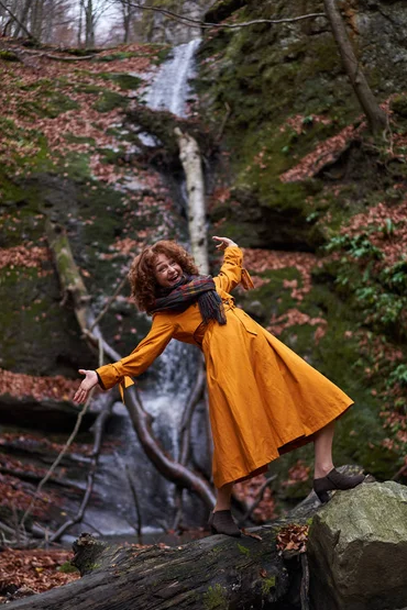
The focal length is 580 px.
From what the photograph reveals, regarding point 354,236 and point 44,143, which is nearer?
point 354,236

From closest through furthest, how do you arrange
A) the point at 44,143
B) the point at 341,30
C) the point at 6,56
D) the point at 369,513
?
the point at 369,513 → the point at 341,30 → the point at 44,143 → the point at 6,56

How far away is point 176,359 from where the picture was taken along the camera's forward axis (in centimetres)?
974

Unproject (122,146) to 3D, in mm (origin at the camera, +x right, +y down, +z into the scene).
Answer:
(-1815, -3556, 12991)

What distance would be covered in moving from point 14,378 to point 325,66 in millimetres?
7899

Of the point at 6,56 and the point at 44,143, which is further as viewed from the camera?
the point at 6,56

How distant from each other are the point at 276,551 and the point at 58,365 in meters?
6.46

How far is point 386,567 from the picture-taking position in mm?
2882

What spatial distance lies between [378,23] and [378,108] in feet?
7.89

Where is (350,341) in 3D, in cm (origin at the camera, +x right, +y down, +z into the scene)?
(187, 46, 743)

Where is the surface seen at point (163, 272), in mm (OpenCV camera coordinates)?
(-264, -217, 3813)

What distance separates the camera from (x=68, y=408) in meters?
8.39

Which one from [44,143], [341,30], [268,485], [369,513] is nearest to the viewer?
[369,513]

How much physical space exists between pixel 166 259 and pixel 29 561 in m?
3.30

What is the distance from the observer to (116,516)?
296 inches

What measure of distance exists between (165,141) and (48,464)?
25.9 ft

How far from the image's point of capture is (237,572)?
3.37 meters

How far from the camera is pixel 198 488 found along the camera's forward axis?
7137 millimetres

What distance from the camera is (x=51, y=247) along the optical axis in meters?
10.3

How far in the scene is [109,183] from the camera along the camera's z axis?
12.0 meters

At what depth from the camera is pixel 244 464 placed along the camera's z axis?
11.4 feet

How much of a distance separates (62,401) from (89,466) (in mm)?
1033

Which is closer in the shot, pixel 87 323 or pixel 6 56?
pixel 87 323
